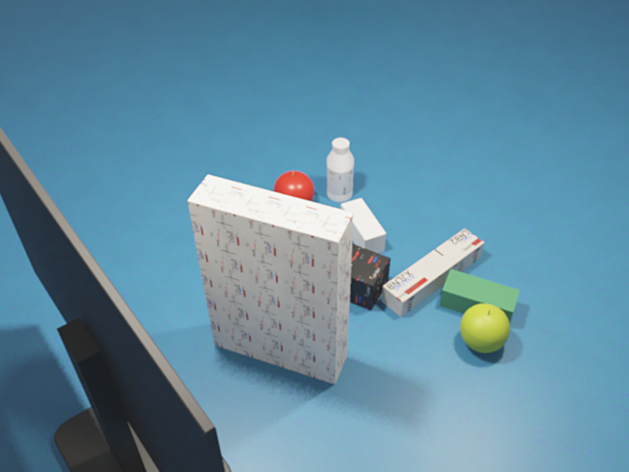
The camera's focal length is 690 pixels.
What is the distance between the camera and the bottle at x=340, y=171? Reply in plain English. In this image, the depth of the bottle at x=340, y=171 is roughly 1249mm.
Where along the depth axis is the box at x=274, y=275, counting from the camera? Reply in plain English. From where the picture was taken, the box at x=274, y=275 is about 894mm away.
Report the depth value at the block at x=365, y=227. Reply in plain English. The scene depth at the block at x=365, y=227 is 1185mm.
